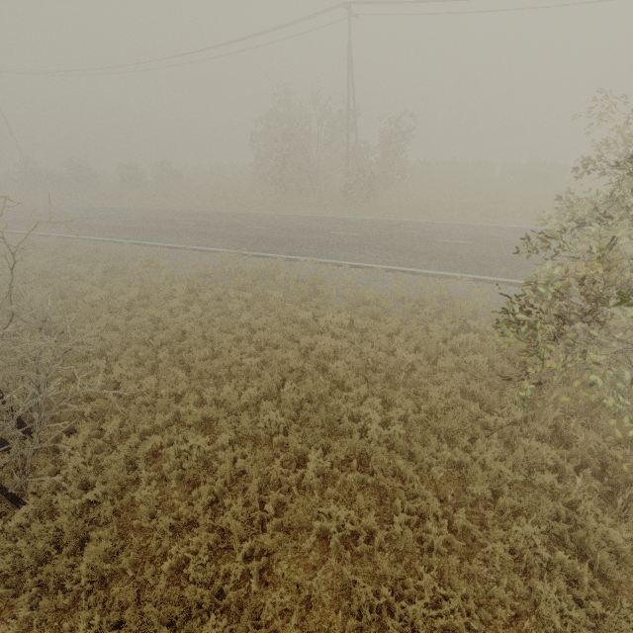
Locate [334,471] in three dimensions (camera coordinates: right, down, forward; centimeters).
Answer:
(39, 329, 673)

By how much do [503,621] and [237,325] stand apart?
9.97 meters

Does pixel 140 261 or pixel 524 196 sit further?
pixel 524 196

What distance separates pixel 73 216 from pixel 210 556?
98.1ft

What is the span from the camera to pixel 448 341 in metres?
9.78

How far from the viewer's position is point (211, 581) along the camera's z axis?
5.41 m

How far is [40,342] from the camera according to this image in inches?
203

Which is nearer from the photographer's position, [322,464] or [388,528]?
[388,528]

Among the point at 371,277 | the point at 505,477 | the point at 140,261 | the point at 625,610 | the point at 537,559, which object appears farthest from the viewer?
the point at 140,261

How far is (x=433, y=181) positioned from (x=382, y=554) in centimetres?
3026

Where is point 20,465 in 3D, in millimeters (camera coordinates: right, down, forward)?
(-6307, 3169, 6738)

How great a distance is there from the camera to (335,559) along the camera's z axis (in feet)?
18.2

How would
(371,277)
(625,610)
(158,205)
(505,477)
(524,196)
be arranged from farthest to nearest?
(158,205), (524,196), (371,277), (505,477), (625,610)

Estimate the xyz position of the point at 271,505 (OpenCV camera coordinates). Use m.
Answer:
(-0.89, 3.74, 6.25)

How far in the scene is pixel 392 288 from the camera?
13.2 m

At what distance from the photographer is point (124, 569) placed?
5.53 metres

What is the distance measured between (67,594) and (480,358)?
9906 mm

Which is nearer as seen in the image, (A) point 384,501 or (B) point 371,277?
(A) point 384,501

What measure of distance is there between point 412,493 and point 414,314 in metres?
6.56

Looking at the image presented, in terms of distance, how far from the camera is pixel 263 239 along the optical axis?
1842cm

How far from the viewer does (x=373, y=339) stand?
10148 mm

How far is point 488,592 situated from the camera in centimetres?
505
